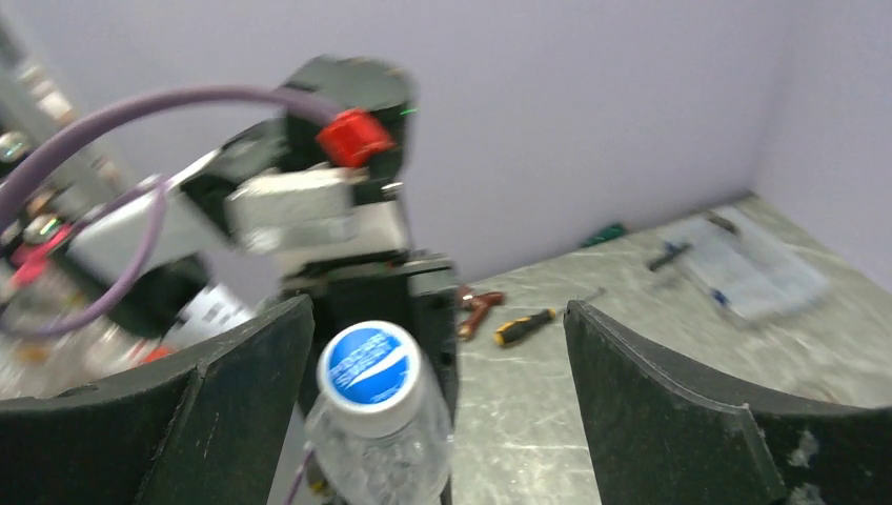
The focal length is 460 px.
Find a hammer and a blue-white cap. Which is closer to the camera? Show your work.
Hammer: at (481, 302), depth ≈ 76.6 cm
Blue-white cap: at (369, 360), depth ≈ 13.3 cm
Depths: 13.3 < 76.6
Closer to the camera: blue-white cap
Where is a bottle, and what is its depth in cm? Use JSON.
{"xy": [379, 425], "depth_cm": 13.0}
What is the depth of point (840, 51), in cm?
62.5
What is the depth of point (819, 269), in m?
0.693
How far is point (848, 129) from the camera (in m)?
0.644
